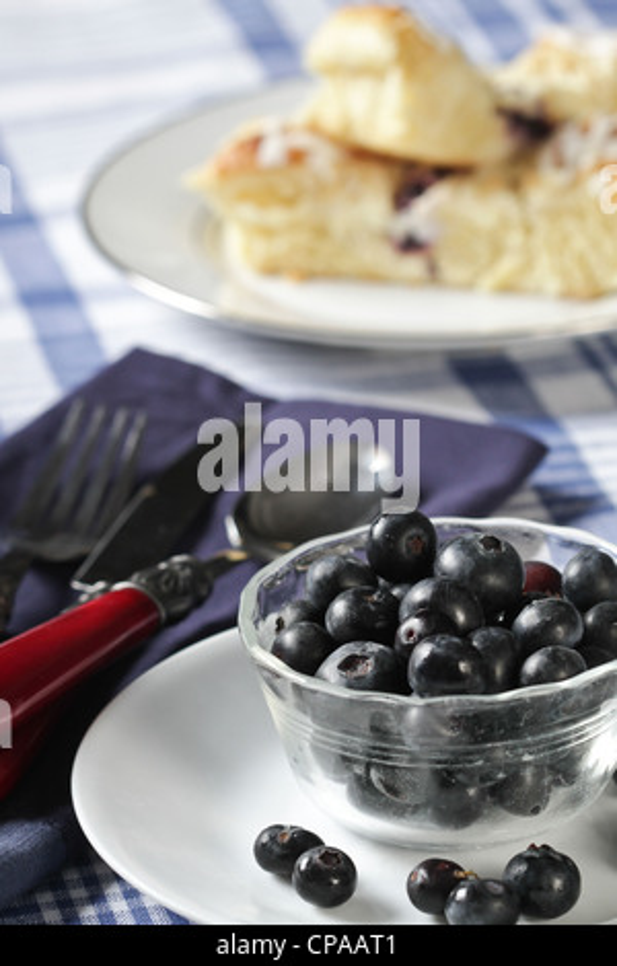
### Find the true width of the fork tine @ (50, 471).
4 millimetres

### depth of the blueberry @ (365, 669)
505 millimetres

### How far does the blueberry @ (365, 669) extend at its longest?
16 millimetres

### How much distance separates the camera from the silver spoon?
634 millimetres

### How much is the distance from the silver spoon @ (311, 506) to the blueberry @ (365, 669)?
133 millimetres

